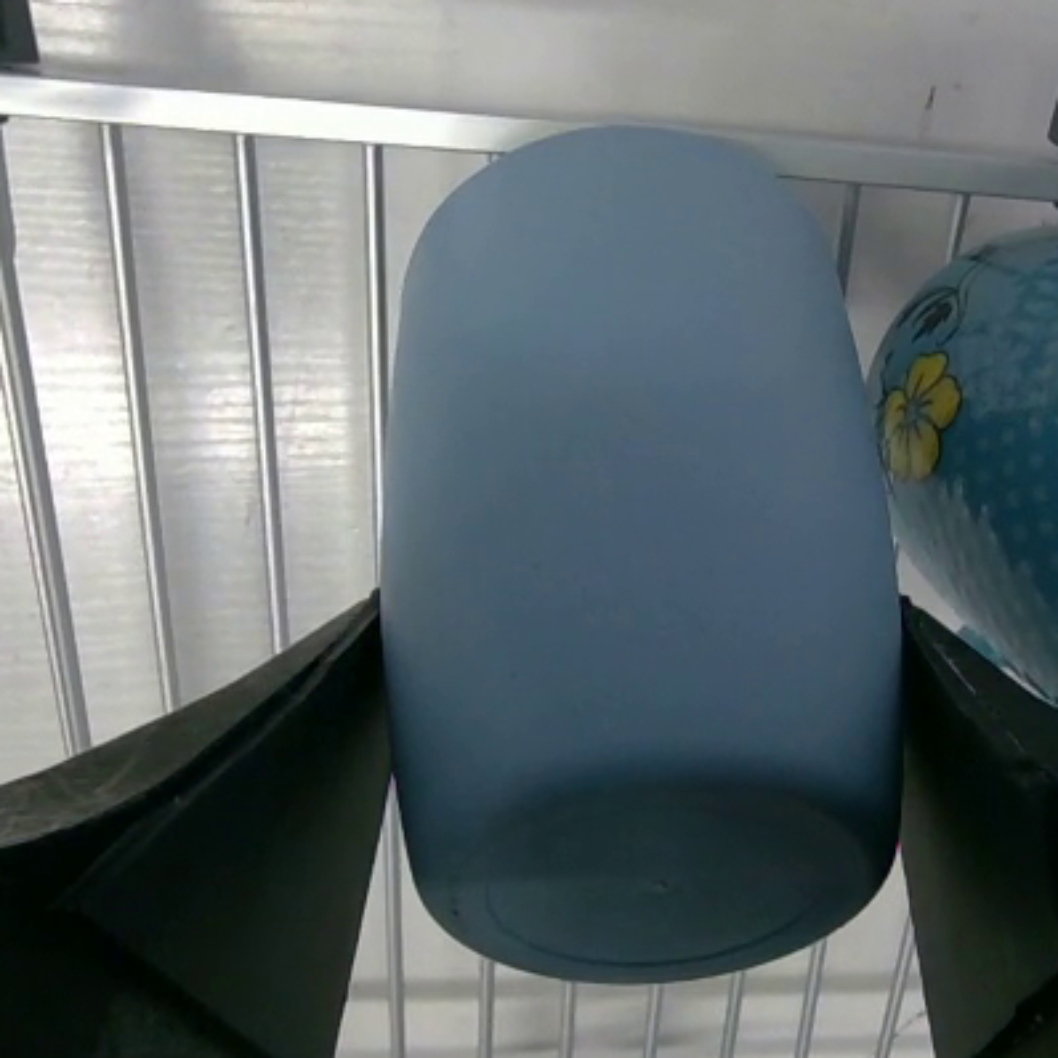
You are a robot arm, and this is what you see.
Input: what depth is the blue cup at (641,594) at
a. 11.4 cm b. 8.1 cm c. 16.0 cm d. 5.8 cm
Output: a. 11.4 cm
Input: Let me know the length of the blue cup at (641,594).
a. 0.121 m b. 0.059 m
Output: a. 0.121 m
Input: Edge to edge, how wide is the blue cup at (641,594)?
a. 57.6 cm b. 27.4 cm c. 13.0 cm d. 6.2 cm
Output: d. 6.2 cm
